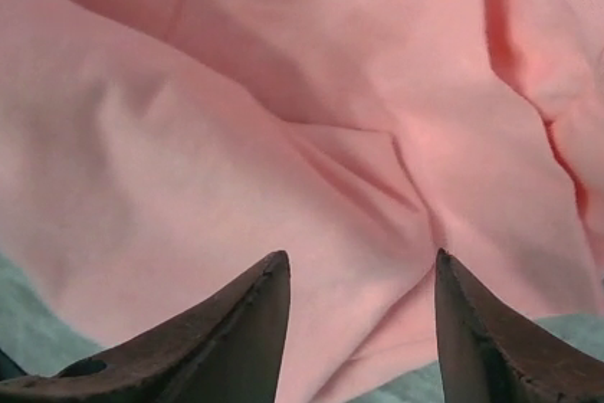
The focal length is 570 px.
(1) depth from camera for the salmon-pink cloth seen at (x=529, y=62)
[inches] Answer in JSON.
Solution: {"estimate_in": 5.4}
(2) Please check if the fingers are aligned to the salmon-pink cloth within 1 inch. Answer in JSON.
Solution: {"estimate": false}
